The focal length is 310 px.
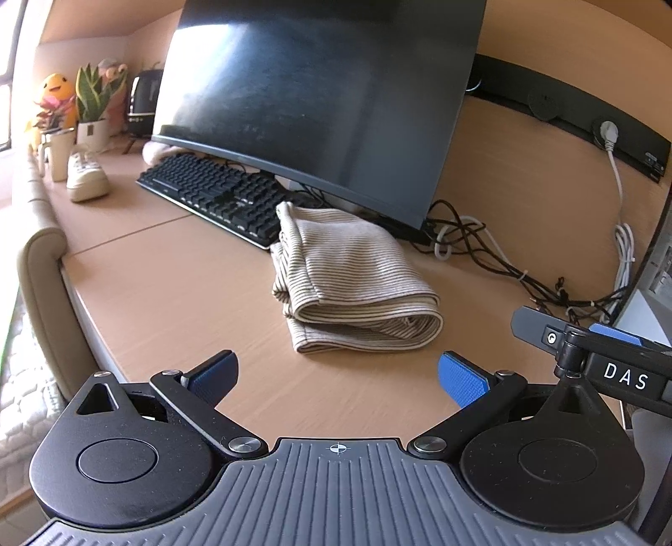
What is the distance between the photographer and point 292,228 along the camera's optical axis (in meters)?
0.357

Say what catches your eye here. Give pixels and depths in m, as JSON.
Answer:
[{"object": "striped garment", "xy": [353, 282], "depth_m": 0.316}, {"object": "dark monitor", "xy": [319, 101], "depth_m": 0.418}, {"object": "white shoe", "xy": [86, 177], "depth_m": 0.503}, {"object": "keyboard", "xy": [214, 195], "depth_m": 0.526}]

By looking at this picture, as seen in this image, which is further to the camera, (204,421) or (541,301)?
(541,301)

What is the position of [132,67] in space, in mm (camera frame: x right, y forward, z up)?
(-820, 902, 876)

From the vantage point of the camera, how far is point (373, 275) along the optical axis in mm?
329

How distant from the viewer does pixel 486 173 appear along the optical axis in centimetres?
49.9

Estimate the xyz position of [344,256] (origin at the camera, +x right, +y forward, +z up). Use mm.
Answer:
(14, 336, 25)

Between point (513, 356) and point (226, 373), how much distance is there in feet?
1.182

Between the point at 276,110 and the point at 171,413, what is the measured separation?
0.499 metres

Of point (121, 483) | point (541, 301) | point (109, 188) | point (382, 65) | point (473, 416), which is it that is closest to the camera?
point (121, 483)

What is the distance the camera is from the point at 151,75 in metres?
0.724

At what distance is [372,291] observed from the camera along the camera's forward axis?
313 millimetres

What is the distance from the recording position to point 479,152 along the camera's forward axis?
493mm

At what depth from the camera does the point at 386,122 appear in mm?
376

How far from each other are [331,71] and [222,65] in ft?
0.849

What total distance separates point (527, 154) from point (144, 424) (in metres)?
0.595

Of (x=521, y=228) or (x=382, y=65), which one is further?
(x=521, y=228)

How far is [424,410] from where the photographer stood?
0.264 meters
